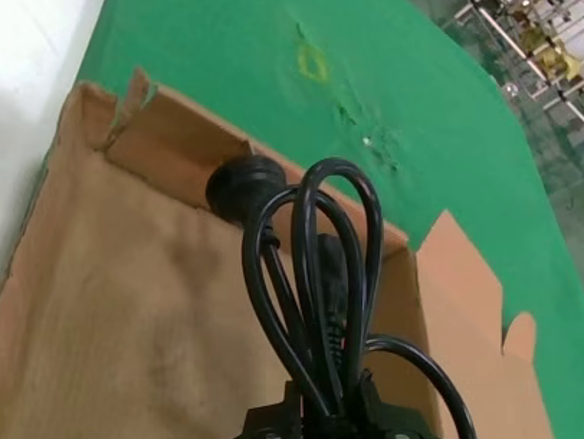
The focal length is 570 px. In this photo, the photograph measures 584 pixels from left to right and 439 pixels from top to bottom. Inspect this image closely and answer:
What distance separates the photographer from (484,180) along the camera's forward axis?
614 millimetres

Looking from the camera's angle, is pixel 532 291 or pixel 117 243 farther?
pixel 532 291

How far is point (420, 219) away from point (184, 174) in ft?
0.82

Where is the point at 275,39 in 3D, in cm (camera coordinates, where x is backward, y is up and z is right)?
(-45.5, 14.7, -1.3)

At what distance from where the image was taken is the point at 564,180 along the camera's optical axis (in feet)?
12.75

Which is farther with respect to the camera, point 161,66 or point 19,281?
point 161,66

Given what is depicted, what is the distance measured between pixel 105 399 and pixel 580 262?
11.559ft

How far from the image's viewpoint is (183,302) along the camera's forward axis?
271 mm

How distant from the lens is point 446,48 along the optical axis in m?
0.76

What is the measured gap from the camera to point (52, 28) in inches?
12.11

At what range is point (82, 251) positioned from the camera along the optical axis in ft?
0.81

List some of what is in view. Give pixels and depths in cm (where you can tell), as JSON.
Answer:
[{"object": "empty box", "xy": [118, 353], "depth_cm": 23.7}, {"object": "cord", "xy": [318, 266]}]

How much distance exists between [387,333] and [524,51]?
4.67 meters

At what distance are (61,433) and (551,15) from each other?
16.786 ft

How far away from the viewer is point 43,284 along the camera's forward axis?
21.8 centimetres

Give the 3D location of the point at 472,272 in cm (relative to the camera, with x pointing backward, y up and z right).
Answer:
(-40.5, -3.8, 12.9)

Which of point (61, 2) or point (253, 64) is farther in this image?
point (253, 64)

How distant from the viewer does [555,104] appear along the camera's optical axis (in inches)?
188.57
